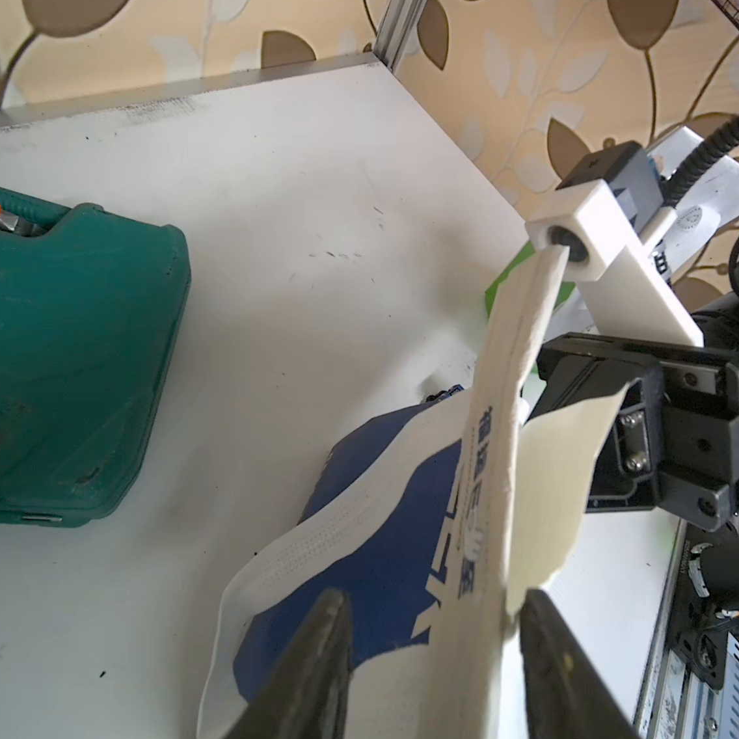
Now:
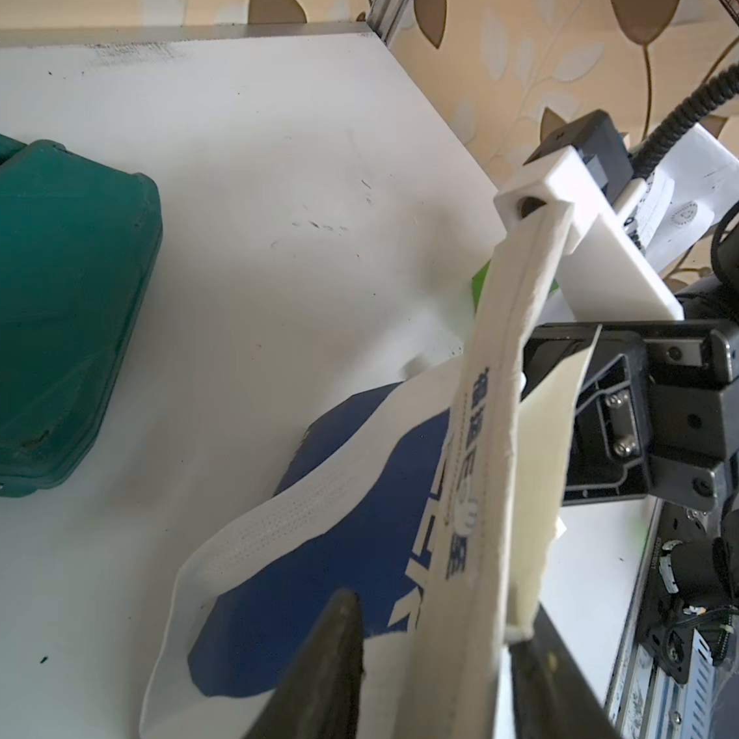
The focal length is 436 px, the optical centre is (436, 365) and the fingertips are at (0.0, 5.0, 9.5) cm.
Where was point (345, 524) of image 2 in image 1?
[371, 543]
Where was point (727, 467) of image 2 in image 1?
[732, 490]
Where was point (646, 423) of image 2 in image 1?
[659, 442]
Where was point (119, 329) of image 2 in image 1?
[156, 371]
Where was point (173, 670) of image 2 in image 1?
[222, 683]
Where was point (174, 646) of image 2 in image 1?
[222, 661]
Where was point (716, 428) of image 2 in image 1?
[724, 454]
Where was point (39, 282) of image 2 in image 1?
[86, 334]
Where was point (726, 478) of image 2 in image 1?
[730, 500]
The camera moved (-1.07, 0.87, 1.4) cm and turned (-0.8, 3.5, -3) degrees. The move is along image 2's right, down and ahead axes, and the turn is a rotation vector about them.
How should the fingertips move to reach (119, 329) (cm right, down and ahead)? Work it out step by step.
In image 1: (156, 371)
Lens distortion: small, but non-square pixels can throw off triangulation
Depth by eye ≈ 24.7 cm
Right of the camera = (x - centre x) * depth / focal length = (119 - 436) * 24.7 / 436 = -18.0 cm
Down from the camera = (y - centre y) * depth / focal length = (329 - 365) * 24.7 / 436 = -2.0 cm
From the fingertips = (right, down, depth) - fingertips = (-18.0, -2.0, 24.7) - (0.0, 5.0, 9.5) = (-18.0, -7.0, 15.2) cm
If I closed now, would that point be between the fingertips? no
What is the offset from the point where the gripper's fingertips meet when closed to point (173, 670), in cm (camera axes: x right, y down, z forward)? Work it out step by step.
In image 1: (222, 683)
Lens distortion: small
Corrected for the turn = (222, 683) rotated by (0.8, -3.5, 3) degrees = (173, 672)
Shift in y = 672 - 670 = 2 px, too small to triangulate
Depth by eye ≈ 21.8 cm
Right of the camera ≈ -13.2 cm
Down from the camera ≈ 14.3 cm
From the fingertips = (right, down, depth) - fingertips = (-13.2, 14.3, 21.8) - (0.0, 5.0, 9.5) = (-13.2, 9.3, 12.3) cm
If I closed now, would that point be between the fingertips? no
